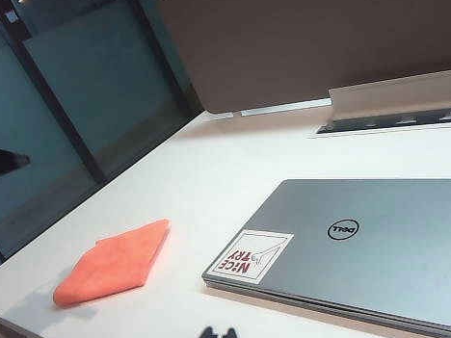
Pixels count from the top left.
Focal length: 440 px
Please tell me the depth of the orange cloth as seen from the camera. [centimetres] around 70.0 centimetres
